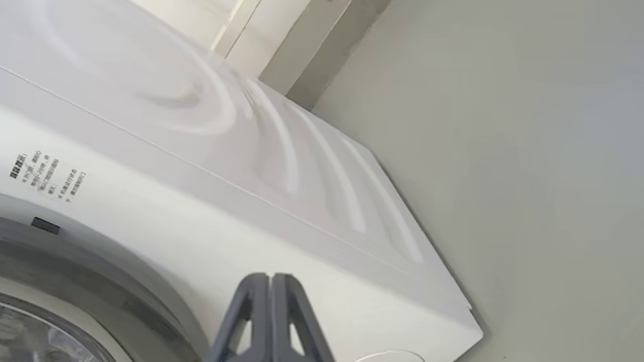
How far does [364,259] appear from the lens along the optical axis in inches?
17.97

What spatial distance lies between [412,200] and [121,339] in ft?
1.464

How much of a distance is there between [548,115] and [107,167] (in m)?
0.472

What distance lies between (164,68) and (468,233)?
384mm

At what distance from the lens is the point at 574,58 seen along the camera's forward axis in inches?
23.35

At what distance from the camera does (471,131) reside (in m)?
0.668

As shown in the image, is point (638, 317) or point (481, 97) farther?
point (481, 97)

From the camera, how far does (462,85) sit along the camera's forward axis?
0.718m

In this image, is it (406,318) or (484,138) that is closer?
(406,318)

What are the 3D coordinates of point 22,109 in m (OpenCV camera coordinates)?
(-0.190, -0.046, 0.300)

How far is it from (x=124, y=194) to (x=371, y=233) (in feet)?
0.858

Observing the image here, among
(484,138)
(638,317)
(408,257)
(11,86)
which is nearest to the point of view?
(11,86)

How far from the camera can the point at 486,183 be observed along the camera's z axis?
61.0 cm

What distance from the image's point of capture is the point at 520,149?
0.594 metres

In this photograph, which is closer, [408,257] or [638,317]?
[638,317]

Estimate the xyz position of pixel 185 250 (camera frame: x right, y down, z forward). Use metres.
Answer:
(-0.103, 0.053, 0.372)

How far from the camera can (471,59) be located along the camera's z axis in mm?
730

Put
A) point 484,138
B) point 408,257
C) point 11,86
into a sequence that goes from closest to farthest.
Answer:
point 11,86
point 408,257
point 484,138

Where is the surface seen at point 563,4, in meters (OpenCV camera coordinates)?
(0.284, -0.209, 0.643)

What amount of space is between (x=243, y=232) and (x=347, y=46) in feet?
2.232

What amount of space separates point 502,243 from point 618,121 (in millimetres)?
158

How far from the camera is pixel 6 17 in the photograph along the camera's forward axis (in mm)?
370

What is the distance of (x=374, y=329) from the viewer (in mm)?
463
